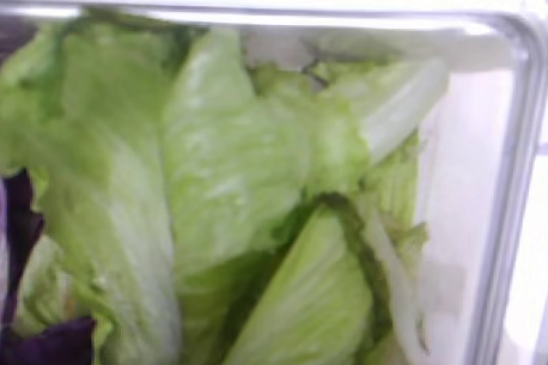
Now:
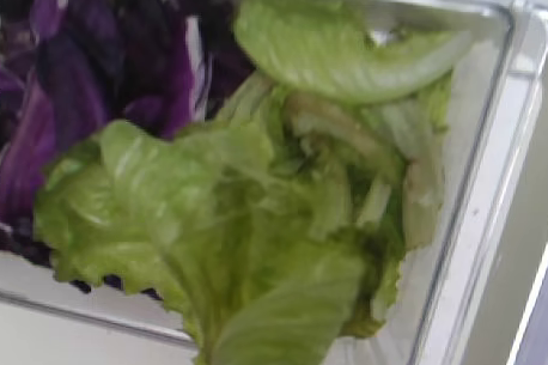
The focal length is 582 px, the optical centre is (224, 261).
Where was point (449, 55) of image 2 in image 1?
[411, 108]
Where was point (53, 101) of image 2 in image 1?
out of view
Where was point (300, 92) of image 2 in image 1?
hidden
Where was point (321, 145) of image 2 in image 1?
hidden
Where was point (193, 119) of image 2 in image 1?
out of view
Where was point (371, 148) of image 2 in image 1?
hidden
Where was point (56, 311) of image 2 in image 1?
out of view
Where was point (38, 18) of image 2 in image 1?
out of view
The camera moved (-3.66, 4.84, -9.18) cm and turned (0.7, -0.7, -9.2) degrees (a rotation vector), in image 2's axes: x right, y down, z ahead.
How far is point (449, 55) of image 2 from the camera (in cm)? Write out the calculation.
Match in image 1: (411, 108)
Lens distortion: small
With the camera's turn undone = (411, 108) rotated by (-0.7, 0.7, 9.2) degrees = (440, 147)
Shift in y = 147 − 55 = 92 px
Pixels from centre = 147 − 261 = -114 px
Depth = (focal length × move down − pixels from centre × move ahead) / shift = (582 × 4.84 − (-114) × (-9.18)) / 92 = (2816.88 − 1046.52) / 92 = 1770.36 / 92 = 19.2 cm
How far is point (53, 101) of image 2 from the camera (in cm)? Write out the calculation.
Match in image 1: out of view, so can't triangulate
Depth by eye ≈ 21.5 cm
